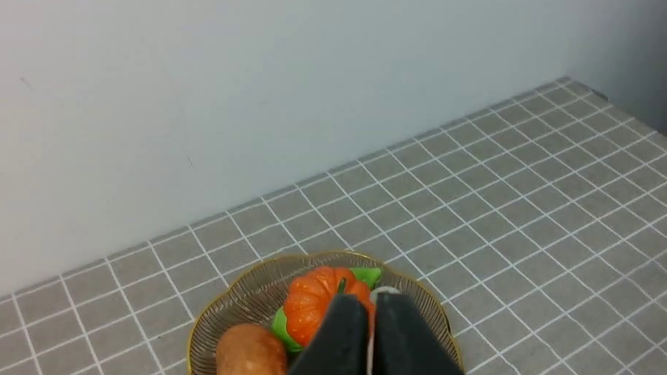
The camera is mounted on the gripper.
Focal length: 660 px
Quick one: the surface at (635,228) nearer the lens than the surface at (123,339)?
no
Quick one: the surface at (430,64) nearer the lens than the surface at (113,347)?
no
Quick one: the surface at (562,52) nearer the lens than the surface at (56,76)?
no
